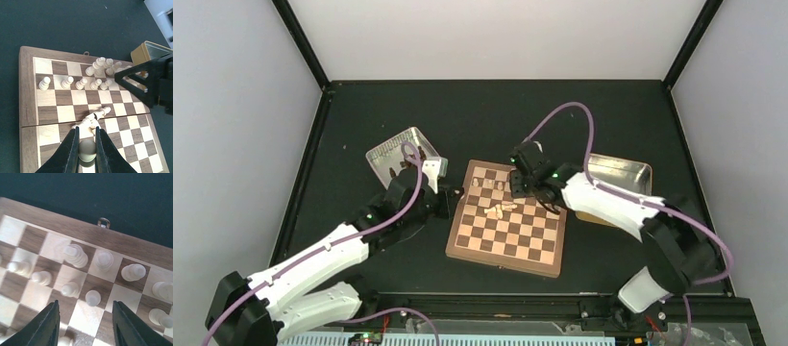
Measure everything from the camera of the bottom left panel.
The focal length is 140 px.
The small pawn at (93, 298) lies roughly 0.031 metres from the fingertips.
